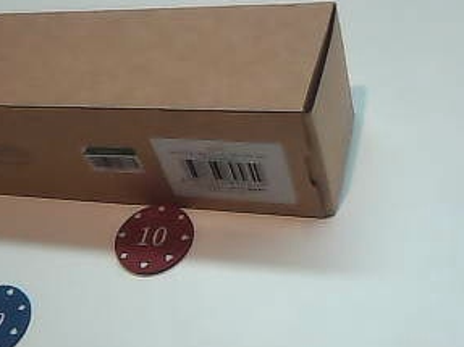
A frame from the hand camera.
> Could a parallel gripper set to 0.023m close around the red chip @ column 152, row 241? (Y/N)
N
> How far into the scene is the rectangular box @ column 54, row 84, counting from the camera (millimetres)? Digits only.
328
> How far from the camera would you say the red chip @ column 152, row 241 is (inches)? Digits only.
13.6
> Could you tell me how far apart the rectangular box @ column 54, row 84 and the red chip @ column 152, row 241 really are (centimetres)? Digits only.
8.4
